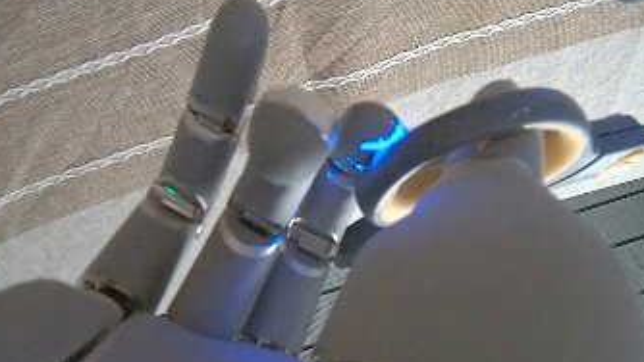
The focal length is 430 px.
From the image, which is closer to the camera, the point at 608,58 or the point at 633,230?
the point at 608,58

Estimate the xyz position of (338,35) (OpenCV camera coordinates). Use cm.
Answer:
(2.0, -16.1, 55.2)

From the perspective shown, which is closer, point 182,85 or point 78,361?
point 78,361

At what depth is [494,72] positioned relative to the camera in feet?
2.084

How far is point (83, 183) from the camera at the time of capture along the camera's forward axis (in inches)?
23.18

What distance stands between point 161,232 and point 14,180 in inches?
22.88

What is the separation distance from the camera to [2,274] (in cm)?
63.5

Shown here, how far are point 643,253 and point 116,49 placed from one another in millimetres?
1815

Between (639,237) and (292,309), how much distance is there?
1950 mm

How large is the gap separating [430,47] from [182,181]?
1.759 ft

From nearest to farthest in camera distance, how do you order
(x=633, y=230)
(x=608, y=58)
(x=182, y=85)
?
(x=182, y=85) → (x=608, y=58) → (x=633, y=230)

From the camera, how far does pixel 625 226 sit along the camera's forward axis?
1.673 metres

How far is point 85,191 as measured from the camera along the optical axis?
596mm

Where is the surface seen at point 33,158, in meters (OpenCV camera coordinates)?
(-0.366, -0.023, 0.554)

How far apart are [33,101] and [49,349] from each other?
554 mm

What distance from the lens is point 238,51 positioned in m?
0.103

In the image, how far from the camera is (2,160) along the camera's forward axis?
546 millimetres

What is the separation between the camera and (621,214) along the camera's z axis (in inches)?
67.60

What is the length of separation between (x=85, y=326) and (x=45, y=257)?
2.261 ft

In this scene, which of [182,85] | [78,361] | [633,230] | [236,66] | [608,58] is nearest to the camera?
[78,361]

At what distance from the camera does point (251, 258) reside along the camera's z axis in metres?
0.107

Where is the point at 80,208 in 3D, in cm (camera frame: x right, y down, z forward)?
(-34.1, 3.9, 60.7)
